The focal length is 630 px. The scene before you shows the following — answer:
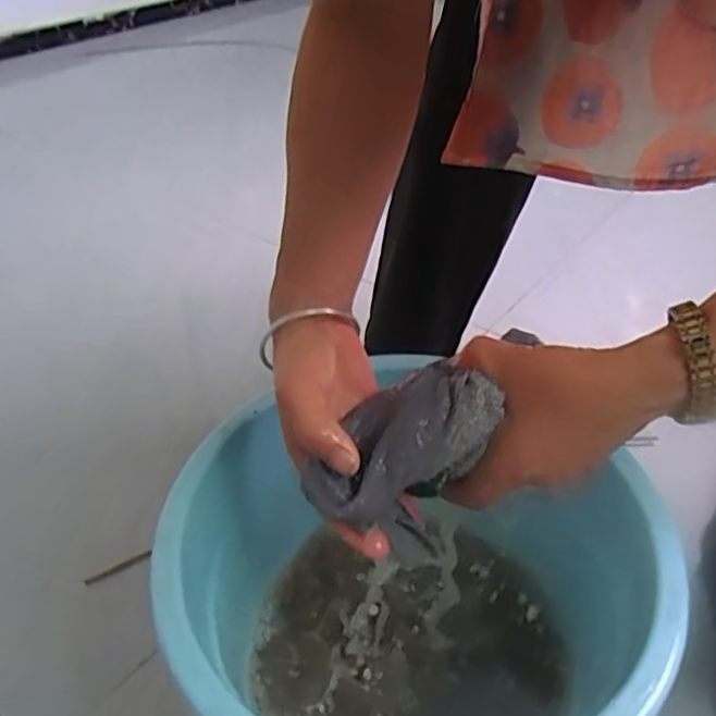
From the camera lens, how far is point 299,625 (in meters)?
0.54

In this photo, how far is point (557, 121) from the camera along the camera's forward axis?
1.636ft

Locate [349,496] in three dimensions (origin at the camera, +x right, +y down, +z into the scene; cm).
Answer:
(-0.4, 7.5, 34.0)

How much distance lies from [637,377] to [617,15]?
30.8cm

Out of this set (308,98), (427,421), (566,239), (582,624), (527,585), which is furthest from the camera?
(566,239)

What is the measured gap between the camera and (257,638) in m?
0.53

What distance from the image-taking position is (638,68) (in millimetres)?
485

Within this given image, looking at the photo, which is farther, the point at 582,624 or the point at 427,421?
the point at 582,624

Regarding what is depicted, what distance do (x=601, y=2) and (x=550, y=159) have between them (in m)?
0.11

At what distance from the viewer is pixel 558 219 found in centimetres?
120.0

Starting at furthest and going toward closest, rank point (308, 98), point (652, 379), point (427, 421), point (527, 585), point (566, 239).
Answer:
point (566, 239) → point (527, 585) → point (308, 98) → point (427, 421) → point (652, 379)

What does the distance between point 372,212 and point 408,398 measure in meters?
0.13

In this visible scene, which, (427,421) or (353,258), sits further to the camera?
(353,258)

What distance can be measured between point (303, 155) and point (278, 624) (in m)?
0.38

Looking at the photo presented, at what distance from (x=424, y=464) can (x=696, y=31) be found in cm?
39.1

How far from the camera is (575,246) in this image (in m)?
1.20

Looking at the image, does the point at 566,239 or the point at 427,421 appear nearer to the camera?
the point at 427,421

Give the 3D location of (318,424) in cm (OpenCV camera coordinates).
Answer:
(-2.2, 3.7, 34.2)

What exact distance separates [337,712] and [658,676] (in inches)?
9.94

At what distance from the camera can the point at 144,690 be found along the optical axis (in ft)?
1.99

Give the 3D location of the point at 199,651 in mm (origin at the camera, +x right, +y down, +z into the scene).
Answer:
(-85, 157, 336)

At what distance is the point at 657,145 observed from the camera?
48.6cm

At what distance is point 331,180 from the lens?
403 millimetres
